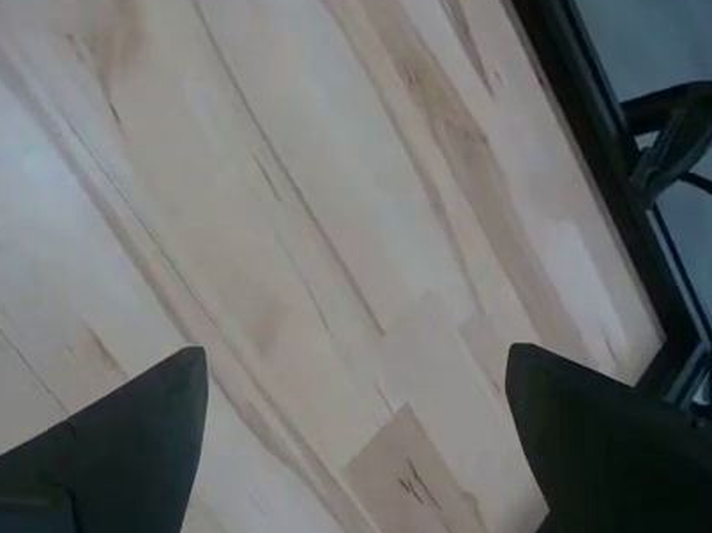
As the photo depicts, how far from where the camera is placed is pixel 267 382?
22.2cm

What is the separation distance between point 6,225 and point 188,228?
2.37 inches

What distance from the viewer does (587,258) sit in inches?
13.35

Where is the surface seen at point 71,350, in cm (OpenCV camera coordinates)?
(-9.4, 2.8, 18.3)

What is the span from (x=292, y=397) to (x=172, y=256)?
0.074 m

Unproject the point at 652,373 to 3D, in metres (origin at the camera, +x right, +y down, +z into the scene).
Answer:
(0.178, 0.065, 0.363)

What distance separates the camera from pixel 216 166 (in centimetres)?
21.6

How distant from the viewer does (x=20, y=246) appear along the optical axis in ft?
0.576

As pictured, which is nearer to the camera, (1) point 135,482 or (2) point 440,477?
(1) point 135,482

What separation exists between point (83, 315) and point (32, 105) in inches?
2.82

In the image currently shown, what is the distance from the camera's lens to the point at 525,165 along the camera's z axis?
0.316 metres

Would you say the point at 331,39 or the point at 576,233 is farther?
the point at 576,233

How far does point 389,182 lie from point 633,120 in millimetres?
212

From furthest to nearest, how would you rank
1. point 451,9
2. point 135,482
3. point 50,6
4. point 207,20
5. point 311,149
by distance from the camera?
point 451,9
point 311,149
point 207,20
point 50,6
point 135,482

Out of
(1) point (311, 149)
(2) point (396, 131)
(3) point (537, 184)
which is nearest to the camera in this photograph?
(1) point (311, 149)

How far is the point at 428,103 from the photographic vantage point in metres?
0.279

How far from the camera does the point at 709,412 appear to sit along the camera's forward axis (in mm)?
363

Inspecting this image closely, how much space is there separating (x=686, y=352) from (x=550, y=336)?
0.357 feet

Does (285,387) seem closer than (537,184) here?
Yes

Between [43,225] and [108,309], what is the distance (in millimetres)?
35

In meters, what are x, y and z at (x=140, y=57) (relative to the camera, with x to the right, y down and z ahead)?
(-0.078, -0.076, 0.202)

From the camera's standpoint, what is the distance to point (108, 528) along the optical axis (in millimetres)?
63

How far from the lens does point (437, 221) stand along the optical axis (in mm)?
277
